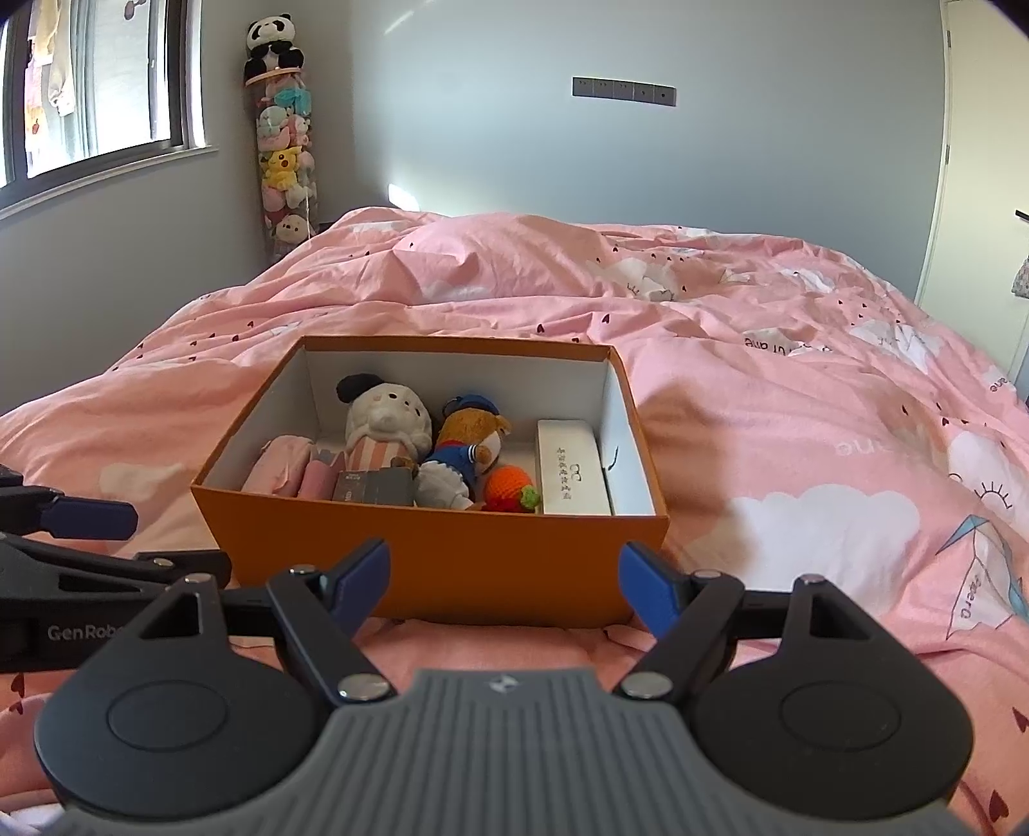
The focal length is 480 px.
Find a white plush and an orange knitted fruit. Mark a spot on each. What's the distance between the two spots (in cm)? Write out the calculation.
White plush: pixel (386, 418), depth ≈ 40.1 cm
Orange knitted fruit: pixel (512, 490), depth ≈ 38.8 cm
Difference across the image ≈ 12.2 cm
Depth difference = 40.1 − 38.8 = 1.3 cm
Distance = √(difference across the image² + depth difference²) = √(12.2² + 1.3²) = 12.3 cm
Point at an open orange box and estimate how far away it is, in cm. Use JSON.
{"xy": [444, 547], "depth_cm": 26.9}
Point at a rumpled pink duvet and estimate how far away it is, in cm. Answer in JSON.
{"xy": [804, 399], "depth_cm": 35.4}
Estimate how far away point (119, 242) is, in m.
1.119
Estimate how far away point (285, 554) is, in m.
0.276
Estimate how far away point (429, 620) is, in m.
0.309
